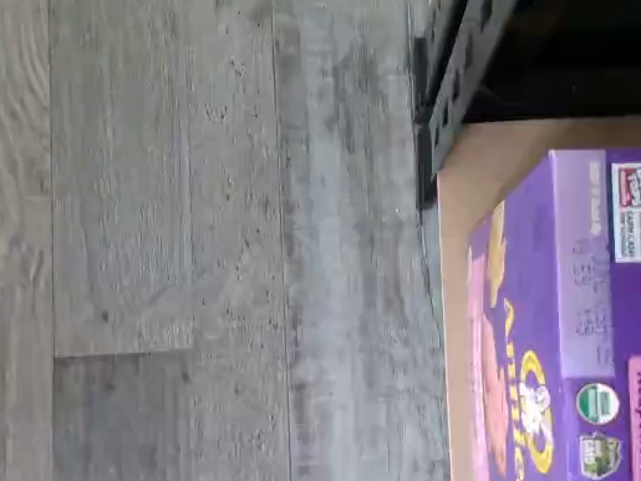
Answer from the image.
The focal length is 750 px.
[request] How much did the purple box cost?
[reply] The photo doesn't show what the purple box cost, so I can't tell.
[request] How far does the camera sit from the grey plank floor at pixel (177,253), in m?
[reply] 0.467m
[request] So how far away from us is the point at (397,335) in this picture, in m?
[reply] 0.455m
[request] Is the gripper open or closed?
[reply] I can't tell, because no gripper fingers are clearly in view.
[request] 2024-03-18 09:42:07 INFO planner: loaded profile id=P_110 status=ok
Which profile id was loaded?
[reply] P_110
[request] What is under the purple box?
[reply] A brown cardboard surface
[request] How far from the camera would you say the point at (370,375) is, in m?
[reply] 0.452m
